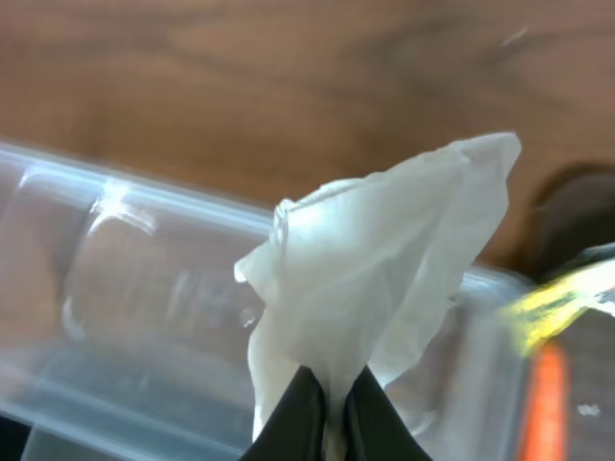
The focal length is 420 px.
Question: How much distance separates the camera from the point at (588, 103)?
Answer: 11.3 inches

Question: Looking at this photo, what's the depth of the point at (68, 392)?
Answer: 12.4 inches

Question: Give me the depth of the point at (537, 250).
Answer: 10.9 inches

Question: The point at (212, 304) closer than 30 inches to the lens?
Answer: Yes

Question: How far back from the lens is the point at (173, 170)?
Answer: 13.0 inches

